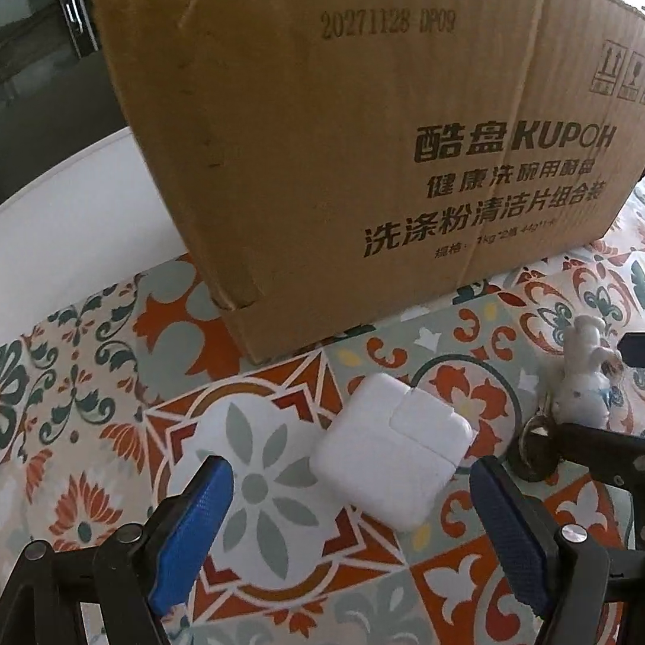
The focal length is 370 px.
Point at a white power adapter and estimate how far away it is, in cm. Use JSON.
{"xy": [394, 457], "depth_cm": 11.3}
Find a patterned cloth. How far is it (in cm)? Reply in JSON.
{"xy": [267, 644], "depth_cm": 10.8}
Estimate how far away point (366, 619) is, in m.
0.113
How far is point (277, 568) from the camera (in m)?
0.122
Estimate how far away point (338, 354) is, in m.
0.162
